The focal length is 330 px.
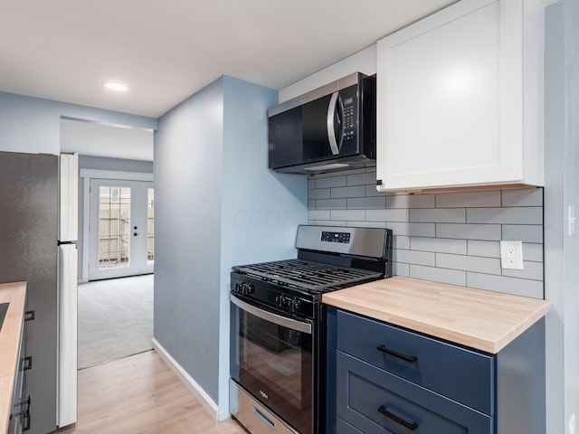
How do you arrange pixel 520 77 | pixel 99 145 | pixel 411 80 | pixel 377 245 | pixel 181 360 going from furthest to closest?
pixel 99 145 > pixel 181 360 > pixel 377 245 > pixel 411 80 > pixel 520 77

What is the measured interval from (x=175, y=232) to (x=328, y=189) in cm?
129

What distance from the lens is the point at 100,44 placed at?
5.62 feet

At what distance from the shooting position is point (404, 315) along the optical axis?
1.19 m

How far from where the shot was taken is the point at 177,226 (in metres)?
2.64

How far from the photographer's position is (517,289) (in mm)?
1435

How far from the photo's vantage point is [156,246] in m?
3.04

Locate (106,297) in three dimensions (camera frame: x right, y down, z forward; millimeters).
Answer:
(-2676, 1183, 4828)

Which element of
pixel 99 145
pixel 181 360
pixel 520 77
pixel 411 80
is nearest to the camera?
pixel 520 77

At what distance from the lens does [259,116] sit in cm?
226

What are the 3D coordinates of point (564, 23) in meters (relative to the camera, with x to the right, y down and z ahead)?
(1.08, -0.76, 1.30)

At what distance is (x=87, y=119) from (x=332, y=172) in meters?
2.06

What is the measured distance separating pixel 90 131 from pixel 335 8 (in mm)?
3586

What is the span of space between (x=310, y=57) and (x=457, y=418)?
180 centimetres

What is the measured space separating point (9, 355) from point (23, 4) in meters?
1.39

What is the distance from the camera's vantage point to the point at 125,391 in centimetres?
242

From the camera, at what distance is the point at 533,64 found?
4.09 ft

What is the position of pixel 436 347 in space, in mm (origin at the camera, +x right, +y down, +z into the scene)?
(484, 430, 1088)

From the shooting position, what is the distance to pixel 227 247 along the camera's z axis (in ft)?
6.88

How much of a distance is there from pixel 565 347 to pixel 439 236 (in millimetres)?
669

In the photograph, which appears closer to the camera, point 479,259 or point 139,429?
point 479,259

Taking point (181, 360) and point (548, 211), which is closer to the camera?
point (548, 211)

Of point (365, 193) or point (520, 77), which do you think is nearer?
point (520, 77)
